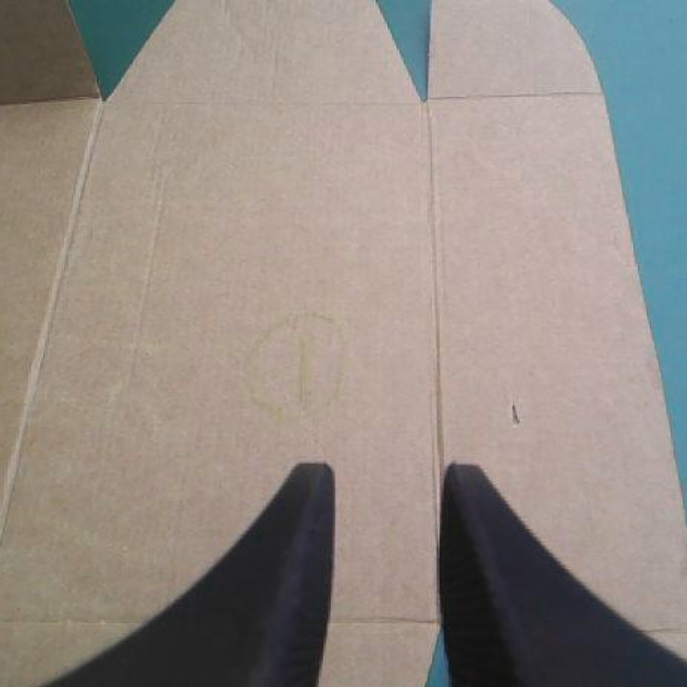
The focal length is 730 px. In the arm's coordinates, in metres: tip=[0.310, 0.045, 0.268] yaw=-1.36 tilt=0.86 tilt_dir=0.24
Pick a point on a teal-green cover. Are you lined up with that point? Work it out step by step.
Teal-green cover: pixel (116, 29)
Spot straight below the gripper: (390, 636)
Error right in the image ≈ -0.171 m
Error up in the image ≈ 0.339 m
Image right, in the arm's axes = (cos(yaw), sin(yaw)) = (cos(-1.36), sin(-1.36)) = (0.209, -0.978)
Image up, in the arm's axes = (-sin(yaw), cos(yaw)) = (0.978, 0.209)
Move = error right × image right + error up × image up = -0.171 × (0.209, -0.978) + 0.339 × (0.978, 0.209) = (0.296, 0.238) m
Goal = tip + move = (0.310, 0.045) + (0.296, 0.238) = (0.606, 0.283) m
Length of the move = √(0.296² + 0.238²) = 0.380 m
Lined up (within 0.02 m)? 0.380 ≥ 0.02, so no
